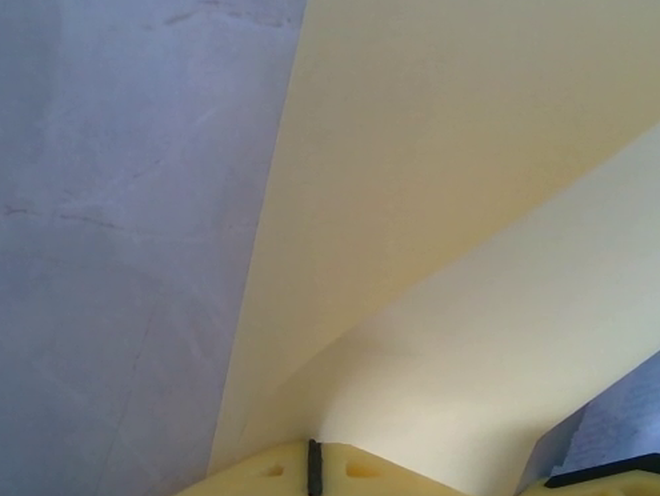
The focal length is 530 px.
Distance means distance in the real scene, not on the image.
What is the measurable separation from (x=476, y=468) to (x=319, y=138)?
0.10 meters

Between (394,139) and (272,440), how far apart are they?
53 millimetres

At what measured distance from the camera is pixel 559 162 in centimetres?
10.2

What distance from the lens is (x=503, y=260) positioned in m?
0.10

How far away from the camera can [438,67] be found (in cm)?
8.5

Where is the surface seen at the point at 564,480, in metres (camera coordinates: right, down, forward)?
(0.069, 0.068, 0.152)

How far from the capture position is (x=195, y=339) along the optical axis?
0.07 metres

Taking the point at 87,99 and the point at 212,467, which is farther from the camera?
the point at 212,467

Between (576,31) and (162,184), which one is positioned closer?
(162,184)

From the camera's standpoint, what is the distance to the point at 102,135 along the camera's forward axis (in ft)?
0.19

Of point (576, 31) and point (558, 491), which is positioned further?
point (558, 491)

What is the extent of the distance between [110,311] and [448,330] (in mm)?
63

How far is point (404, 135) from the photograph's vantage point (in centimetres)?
8.4

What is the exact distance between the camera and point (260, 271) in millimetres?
76

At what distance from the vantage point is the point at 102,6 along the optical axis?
56mm

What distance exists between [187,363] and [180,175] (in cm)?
2.6

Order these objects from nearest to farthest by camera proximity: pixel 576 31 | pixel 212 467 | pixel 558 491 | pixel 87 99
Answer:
pixel 87 99, pixel 212 467, pixel 576 31, pixel 558 491

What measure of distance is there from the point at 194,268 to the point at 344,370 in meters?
0.03

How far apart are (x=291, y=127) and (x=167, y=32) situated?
0.02 meters

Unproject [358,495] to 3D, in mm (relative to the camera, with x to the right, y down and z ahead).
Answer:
(4, 34, 69)

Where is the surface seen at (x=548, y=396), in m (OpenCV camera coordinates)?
(0.055, 0.038, 0.132)

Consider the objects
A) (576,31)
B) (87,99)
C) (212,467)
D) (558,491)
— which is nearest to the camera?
(87,99)

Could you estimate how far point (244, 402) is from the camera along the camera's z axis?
0.08 metres
